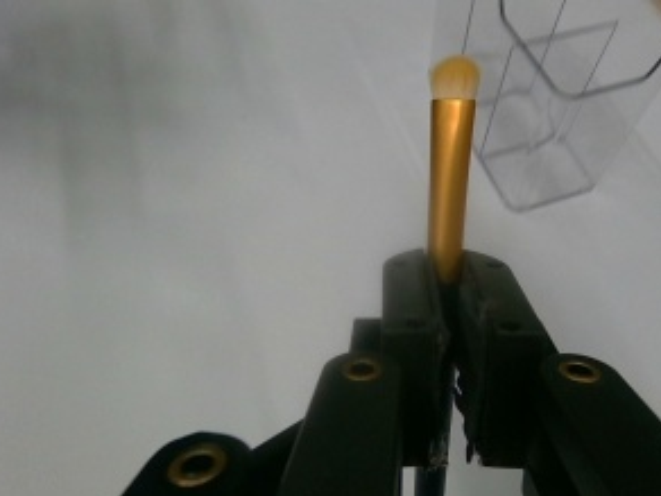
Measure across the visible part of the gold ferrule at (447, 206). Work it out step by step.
Physical size ≈ 3.2 cm
Edges: (443, 282), (454, 101)
Size in pixels = sqrt((454 - 443)^2 + (282 - 101)^2) = 181 px
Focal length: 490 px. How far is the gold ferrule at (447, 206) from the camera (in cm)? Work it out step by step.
Distance = focal length * physical size / size in pixels = 490 * 3.2 / 181 = 8.7 cm
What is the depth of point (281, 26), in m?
0.350
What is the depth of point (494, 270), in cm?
9.1
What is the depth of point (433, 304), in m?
0.082
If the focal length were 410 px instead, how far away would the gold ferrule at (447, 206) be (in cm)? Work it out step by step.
Distance = focal length * physical size / size in pixels = 410 * 3.2 / 181 = 7.2 cm
